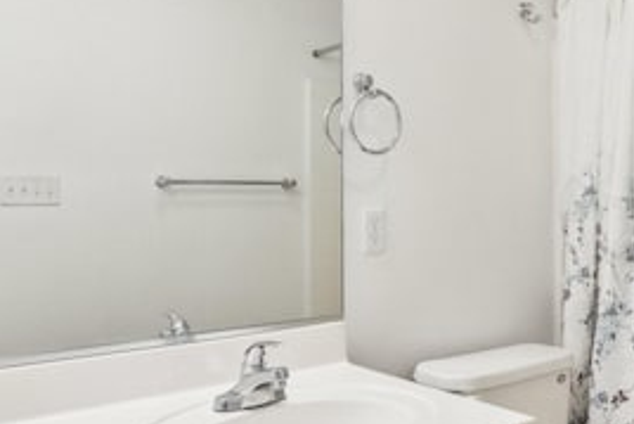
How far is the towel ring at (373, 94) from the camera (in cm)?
175.9
